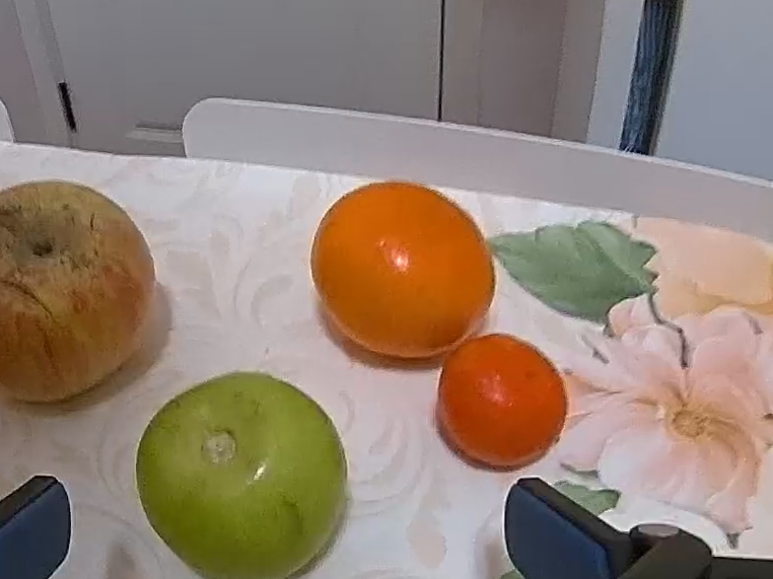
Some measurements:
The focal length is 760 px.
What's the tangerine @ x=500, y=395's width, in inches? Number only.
1.5
